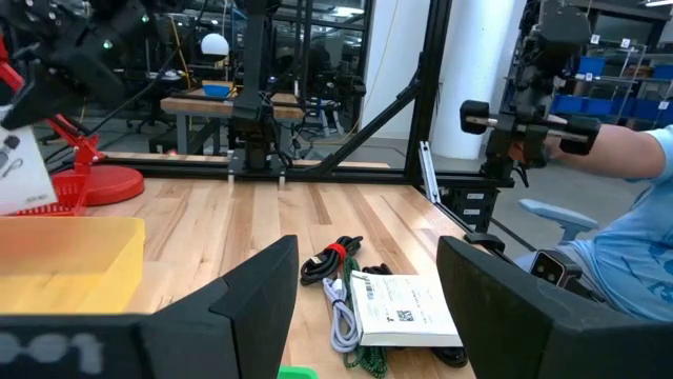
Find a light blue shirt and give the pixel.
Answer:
(631, 232)

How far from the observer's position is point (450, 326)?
0.962ft

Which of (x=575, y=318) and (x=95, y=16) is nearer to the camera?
(x=575, y=318)

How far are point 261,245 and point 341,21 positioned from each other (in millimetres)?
3910

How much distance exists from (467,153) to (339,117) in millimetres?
1649

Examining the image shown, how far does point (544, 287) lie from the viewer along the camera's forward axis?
0.069m

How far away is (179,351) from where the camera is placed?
4.3cm

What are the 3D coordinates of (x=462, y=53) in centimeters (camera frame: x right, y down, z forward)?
(136.9, -155.0, 376.2)

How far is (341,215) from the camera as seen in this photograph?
0.619m

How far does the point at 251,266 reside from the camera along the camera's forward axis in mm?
82

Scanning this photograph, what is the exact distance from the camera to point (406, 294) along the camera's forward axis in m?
0.329

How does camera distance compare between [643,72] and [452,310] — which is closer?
[452,310]

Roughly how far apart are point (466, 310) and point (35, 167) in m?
0.492

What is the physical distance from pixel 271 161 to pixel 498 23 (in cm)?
383.6

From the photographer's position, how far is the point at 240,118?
689mm

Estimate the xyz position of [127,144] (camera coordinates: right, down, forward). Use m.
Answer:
(-2.081, -0.473, 3.329)

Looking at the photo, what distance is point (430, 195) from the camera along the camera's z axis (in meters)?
0.744

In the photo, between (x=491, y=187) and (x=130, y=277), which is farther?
(x=491, y=187)
